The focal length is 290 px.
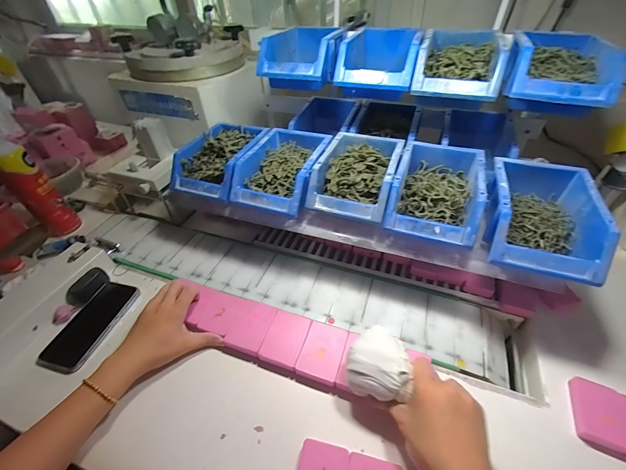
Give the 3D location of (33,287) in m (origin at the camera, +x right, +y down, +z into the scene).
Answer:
(-0.480, 0.090, 0.492)

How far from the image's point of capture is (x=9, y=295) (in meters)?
0.483

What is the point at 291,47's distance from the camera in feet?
1.946

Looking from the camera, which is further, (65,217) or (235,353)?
(65,217)

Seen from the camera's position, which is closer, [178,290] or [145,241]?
[178,290]

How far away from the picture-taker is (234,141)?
1.754ft

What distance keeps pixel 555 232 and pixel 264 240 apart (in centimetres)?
48.1

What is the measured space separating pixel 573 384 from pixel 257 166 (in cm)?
55.7

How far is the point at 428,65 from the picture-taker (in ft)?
1.538

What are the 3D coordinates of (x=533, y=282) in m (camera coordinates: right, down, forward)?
(0.293, 0.063, 0.380)

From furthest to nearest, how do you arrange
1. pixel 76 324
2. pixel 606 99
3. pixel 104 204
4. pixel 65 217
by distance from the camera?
pixel 104 204 > pixel 65 217 > pixel 76 324 > pixel 606 99

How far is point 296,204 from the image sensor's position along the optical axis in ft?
1.440

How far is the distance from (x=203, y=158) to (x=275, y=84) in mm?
189

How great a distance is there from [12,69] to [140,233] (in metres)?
0.765

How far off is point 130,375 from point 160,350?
0.136 ft

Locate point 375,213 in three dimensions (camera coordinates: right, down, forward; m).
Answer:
(0.092, -0.032, 0.421)

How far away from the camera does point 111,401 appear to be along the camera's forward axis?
0.353 metres

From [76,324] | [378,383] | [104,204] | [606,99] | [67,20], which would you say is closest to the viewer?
[378,383]

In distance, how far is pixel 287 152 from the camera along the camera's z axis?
1.690 feet

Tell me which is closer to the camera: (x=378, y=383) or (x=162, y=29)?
(x=378, y=383)

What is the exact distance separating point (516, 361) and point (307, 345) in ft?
1.026

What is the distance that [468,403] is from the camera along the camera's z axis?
0.293 metres

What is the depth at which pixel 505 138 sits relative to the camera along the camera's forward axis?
0.543 metres
